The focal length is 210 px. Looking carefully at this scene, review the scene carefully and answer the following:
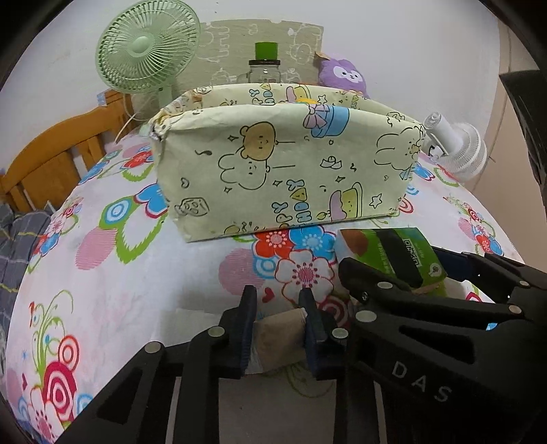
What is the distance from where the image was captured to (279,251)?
155 mm

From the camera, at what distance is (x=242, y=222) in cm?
14.7

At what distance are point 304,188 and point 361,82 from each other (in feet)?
1.74

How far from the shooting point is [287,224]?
160mm

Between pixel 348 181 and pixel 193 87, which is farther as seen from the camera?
pixel 193 87

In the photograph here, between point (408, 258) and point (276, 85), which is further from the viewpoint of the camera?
point (276, 85)

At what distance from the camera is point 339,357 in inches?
2.56

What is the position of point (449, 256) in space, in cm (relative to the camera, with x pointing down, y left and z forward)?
(1.3, -12.5, 11.2)

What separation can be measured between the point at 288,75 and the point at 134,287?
0.63 metres

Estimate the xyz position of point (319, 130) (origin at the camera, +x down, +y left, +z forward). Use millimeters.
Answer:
(-61, -25, 105)

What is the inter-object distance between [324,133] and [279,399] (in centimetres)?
14.8

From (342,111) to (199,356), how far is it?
136 millimetres

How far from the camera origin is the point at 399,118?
0.14 metres

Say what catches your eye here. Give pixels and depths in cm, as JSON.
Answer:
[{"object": "beige sock", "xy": [279, 336], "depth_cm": 9.1}]

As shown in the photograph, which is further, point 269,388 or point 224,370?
point 269,388

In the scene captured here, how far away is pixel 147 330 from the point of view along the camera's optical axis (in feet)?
0.35

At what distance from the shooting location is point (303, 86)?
0.674 ft

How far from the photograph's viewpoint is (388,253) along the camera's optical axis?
12.6cm
